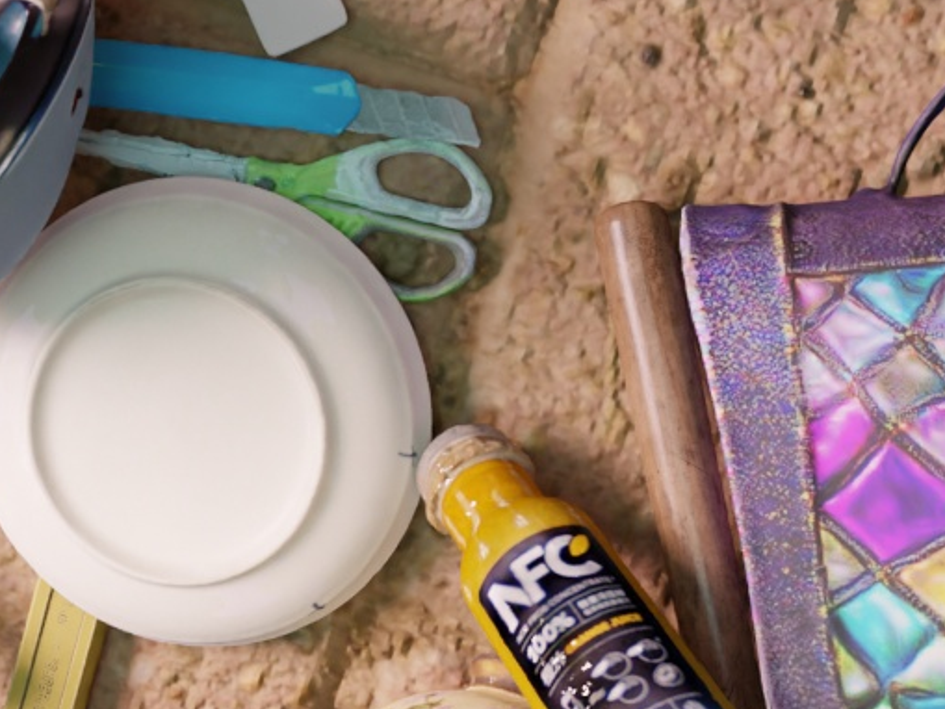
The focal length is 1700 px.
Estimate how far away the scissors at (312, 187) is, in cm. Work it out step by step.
Edge pixels: (78, 153), (475, 163)
Actual size parallel to the image plane ≈ 15.2 cm
Size in the image = √((475 - 78)² + (163 - 153)²) = 397 px
Depth = focal length · actual size / size in the image = 1700 · 15.2 / 397 = 65.1 cm
